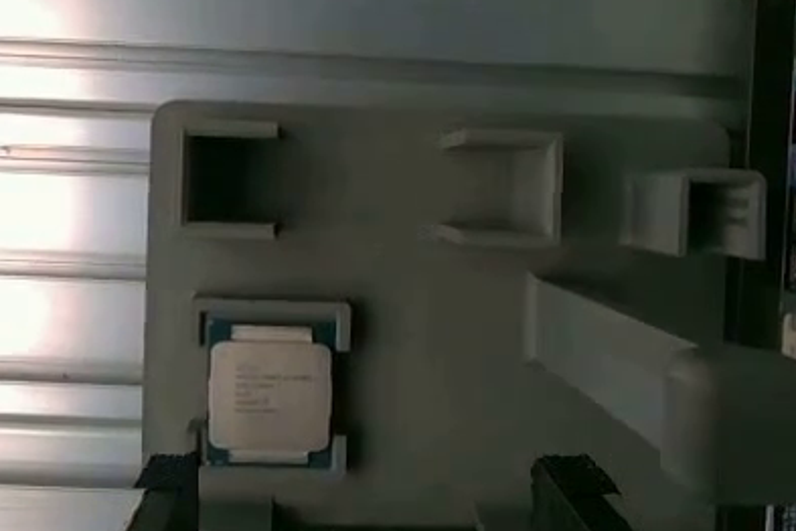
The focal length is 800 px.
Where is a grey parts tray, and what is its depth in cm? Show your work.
Pixel: (408, 219)
Opposite edges: (426, 524), (441, 113)
Span in the image = sqrt((441 - 426)**2 + (524 - 113)**2) = 411 px
True span ~ 15.4 cm
Distance from the camera = focal length * true span / span in the image = 800 * 15.4 / 411 = 30.0 cm
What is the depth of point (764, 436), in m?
0.16
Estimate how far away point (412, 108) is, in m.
0.30
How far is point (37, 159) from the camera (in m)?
0.30
